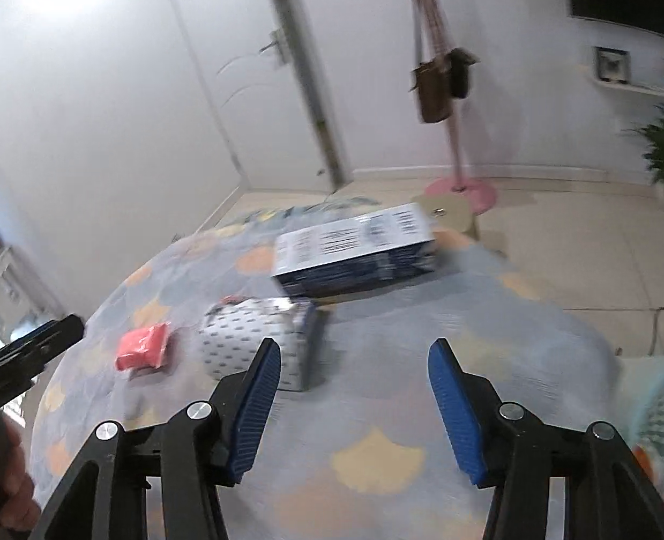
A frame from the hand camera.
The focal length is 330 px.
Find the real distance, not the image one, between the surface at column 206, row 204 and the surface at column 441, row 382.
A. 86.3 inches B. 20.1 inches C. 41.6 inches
A

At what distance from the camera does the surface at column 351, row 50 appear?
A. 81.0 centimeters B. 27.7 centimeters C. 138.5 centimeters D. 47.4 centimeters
C

